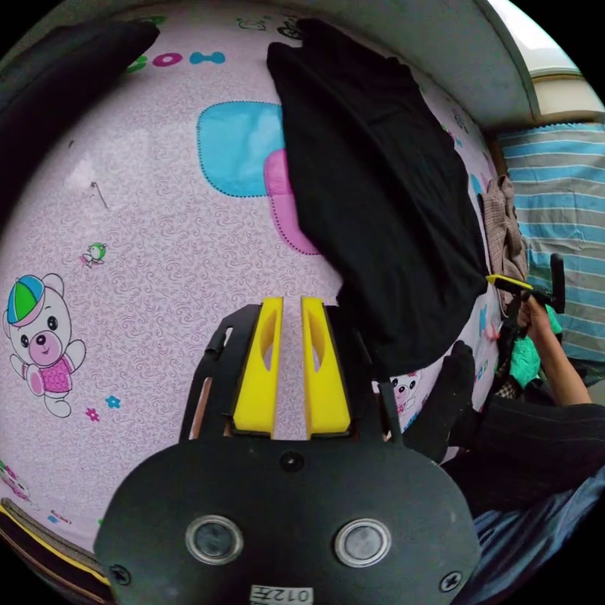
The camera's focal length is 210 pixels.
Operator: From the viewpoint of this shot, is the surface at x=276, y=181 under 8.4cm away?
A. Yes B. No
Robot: B. No
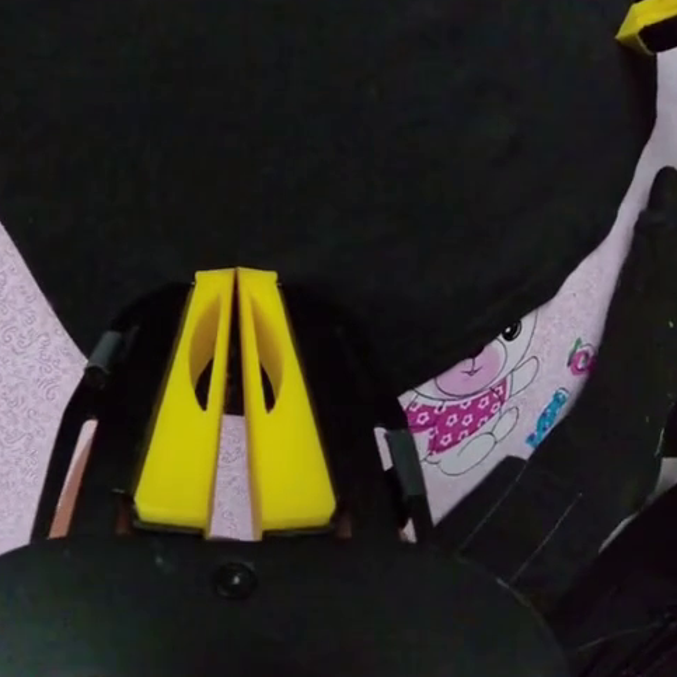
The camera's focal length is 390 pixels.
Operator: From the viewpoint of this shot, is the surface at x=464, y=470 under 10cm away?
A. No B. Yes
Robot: A. No
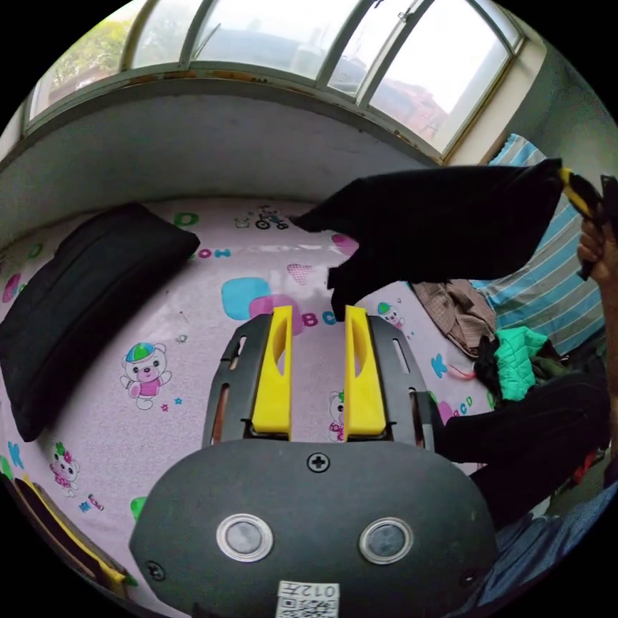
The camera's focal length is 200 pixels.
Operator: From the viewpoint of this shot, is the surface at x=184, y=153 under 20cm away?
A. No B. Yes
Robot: A. No
